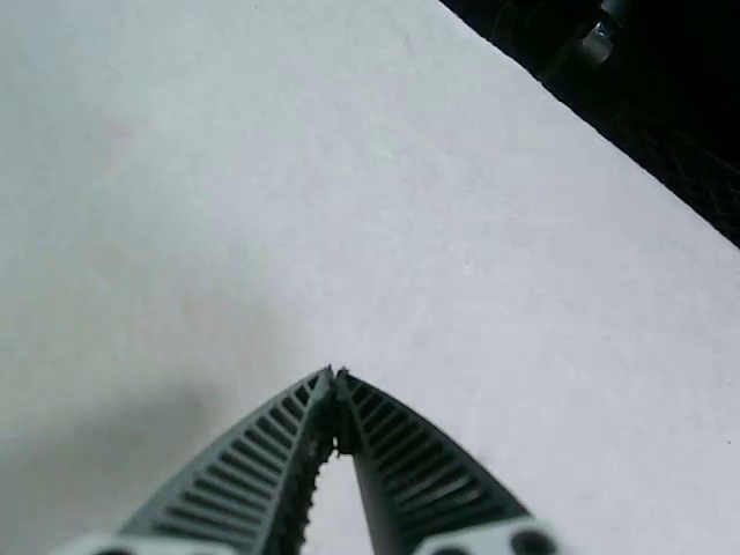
### How far does pixel <710, 370> lie from the point of view of this shot (centimeters)? Use a full sentence.
Measured from the camera, pixel <710, 370> is 20.7 cm away.

### How far does pixel <481, 324> lie from the point of view of this shot (centimeters)? Use a full sentence.
Measured from the camera, pixel <481, 324> is 17.9 cm away.

### How far does pixel <701, 248> lie from the point of view of this shot (centimeters)? Use a full sentence.
Measured from the camera, pixel <701, 248> is 22.9 cm away.

### How far does pixel <79, 516> lie from the point of view of this shot (centimeters)? Use a full sentence.
Measured from the camera, pixel <79, 516> is 12.5 cm away.

### How far does pixel <511, 360> lie from the point of view of this shot (centimeters)? Use a full sentence.
Measured from the camera, pixel <511, 360> is 17.8 cm away.

### How far does pixel <533, 91> lie from the point of view of this shot (centimeters)? Use a full sentence.
Measured from the camera, pixel <533, 91> is 22.7 cm away.

### Are the camera and pixel <286, 185> separated by more than 20 cm? True or false?
False

